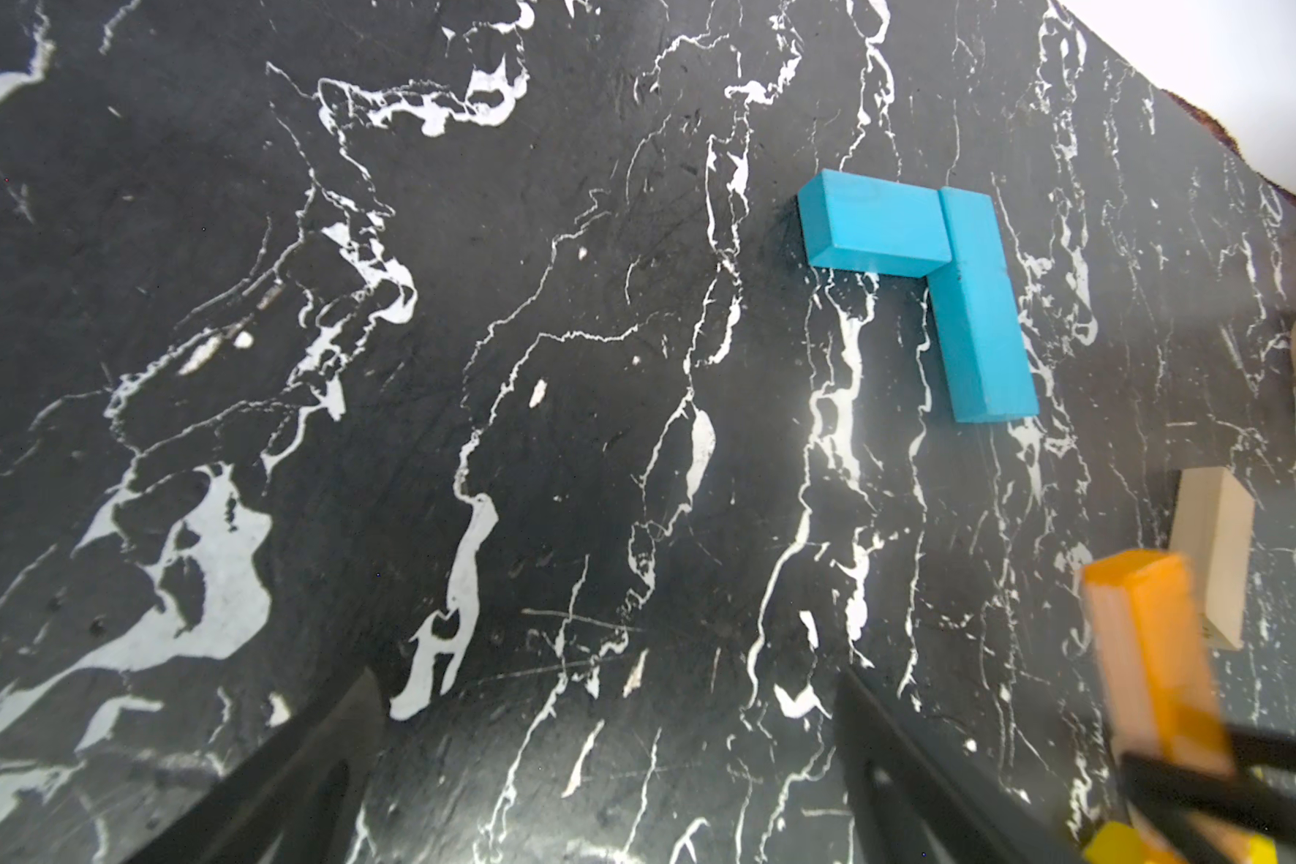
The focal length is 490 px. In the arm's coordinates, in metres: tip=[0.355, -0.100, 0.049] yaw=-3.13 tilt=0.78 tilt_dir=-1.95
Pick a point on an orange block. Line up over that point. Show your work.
Orange block: at (1152, 654)
Where the gripper would land: (556, 649)
Offset right in the picture ≈ 0.162 m
Offset up in the picture ≈ -0.005 m
Picture right, in the arm's axes = (cos(yaw), sin(yaw)) = (cos(-3.13), sin(-3.13)) = (-1.000, -0.012)
Picture up, in the arm's axes = (-sin(yaw), cos(yaw)) = (0.012, -1.000)
Move = offset right × picture right + offset up × picture up = 0.162 × (-1.000, -0.012) + (-0.005) × (0.012, -1.000) = (-0.162, 0.003) m
Goal = tip + move = (0.355, -0.100) + (-0.162, 0.003) = (0.193, -0.097) m
Length of the move = √((-0.162)² + 0.003²) = 0.162 m
Lined up before the move (within 0.02 m)? 0.162 ≥ 0.02, so no
